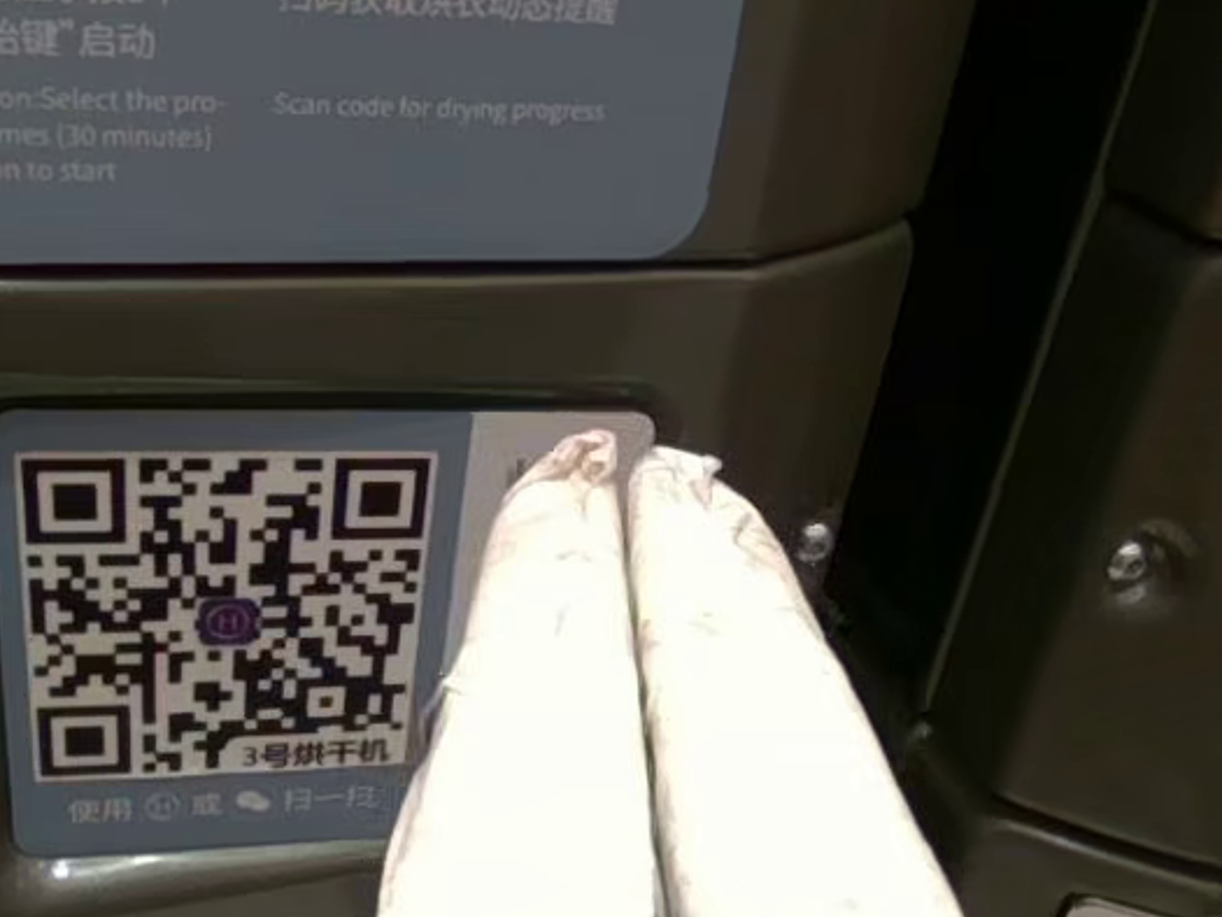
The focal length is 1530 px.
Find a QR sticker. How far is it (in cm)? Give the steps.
Pixel: (226, 566)
Endpoints: (22, 616), (422, 616)
Size in pixels = 422 - 22 = 400 px
True size: about 6.3 cm
Distance from the camera = focal length * true size / size in pixels = 1530 * 6.3 / 400 = 24.1 cm
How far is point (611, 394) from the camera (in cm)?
23.5
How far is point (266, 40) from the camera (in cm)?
18.9
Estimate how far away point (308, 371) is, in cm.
21.8
